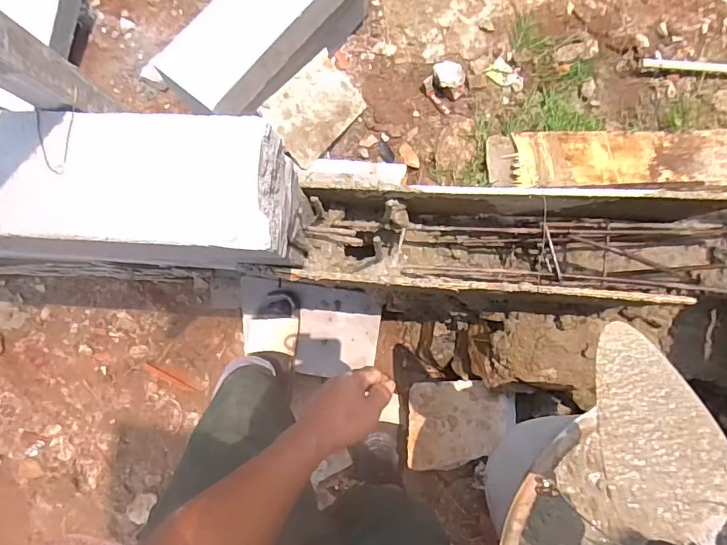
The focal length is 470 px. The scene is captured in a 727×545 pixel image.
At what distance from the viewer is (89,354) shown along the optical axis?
1132 mm

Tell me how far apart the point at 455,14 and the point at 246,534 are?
5.134 feet

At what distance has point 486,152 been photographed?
135.9cm

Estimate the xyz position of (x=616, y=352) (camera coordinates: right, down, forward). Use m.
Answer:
(0.186, 0.059, 0.362)

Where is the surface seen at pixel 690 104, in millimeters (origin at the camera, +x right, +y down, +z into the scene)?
(998, -515, 1509)

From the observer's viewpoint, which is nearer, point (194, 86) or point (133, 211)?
point (133, 211)

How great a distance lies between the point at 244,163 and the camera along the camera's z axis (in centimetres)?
35.0

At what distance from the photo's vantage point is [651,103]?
4.948 ft

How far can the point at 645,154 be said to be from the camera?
4.567ft

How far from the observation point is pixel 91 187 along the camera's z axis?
0.353 metres

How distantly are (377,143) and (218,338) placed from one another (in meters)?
0.715

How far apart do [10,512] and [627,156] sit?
1.878 m

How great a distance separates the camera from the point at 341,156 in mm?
1383

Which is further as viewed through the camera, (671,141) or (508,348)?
(671,141)

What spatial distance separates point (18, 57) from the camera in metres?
0.294

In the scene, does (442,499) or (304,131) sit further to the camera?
(304,131)

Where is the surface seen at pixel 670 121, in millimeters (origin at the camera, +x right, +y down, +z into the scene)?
(921, -454, 1481)

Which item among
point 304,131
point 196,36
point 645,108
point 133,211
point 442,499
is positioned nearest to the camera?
point 133,211

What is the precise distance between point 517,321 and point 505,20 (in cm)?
113.0

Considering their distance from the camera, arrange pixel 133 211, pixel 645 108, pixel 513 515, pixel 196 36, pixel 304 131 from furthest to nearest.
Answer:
pixel 645 108 > pixel 304 131 > pixel 196 36 > pixel 513 515 > pixel 133 211

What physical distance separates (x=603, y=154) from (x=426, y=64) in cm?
57.4

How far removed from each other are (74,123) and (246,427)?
1.185 ft

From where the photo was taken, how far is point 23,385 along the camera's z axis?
111.4 centimetres
